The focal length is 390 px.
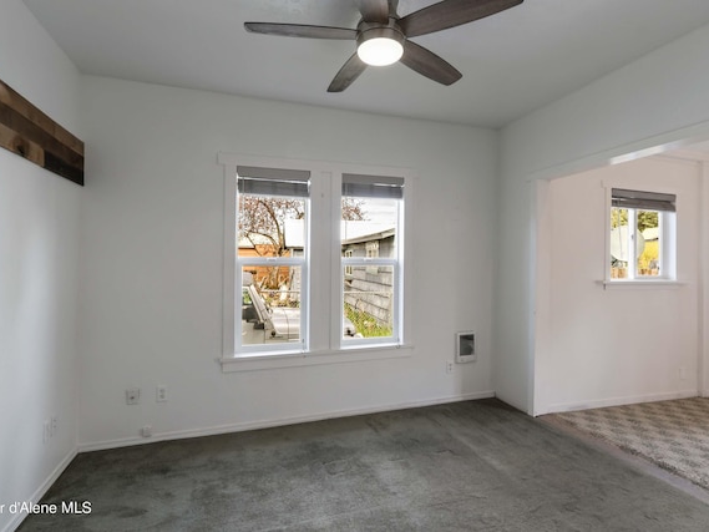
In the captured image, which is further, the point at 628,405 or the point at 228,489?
the point at 628,405

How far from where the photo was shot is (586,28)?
90.5 inches

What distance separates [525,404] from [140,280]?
3.54m

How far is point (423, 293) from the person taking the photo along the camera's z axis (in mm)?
3866

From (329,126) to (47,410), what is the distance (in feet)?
9.65

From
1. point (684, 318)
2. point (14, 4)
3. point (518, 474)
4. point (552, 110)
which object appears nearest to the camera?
point (14, 4)

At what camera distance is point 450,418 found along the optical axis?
3.57 metres

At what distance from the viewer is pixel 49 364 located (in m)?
2.51

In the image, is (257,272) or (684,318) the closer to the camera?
(257,272)

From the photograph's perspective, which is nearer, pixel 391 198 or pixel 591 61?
pixel 591 61

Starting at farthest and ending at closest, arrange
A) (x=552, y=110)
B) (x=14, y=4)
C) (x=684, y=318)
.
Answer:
(x=684, y=318) → (x=552, y=110) → (x=14, y=4)

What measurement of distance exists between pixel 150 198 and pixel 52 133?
0.76 meters

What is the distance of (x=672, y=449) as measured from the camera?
9.69 feet

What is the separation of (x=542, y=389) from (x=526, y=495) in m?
1.46

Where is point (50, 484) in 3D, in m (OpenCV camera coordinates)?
(-1.90, 1.36, 2.50)

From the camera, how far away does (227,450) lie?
2953 millimetres

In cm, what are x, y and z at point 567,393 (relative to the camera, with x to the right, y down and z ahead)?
(208, 124, 381)

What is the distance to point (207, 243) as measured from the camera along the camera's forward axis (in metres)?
3.23

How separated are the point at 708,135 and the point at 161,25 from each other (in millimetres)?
3286

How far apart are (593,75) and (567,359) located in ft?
8.31

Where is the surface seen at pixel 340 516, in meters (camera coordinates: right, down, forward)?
(-0.08, 1.39, 2.19)

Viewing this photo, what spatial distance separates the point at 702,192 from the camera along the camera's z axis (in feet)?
14.0

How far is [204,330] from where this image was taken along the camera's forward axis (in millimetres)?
3231
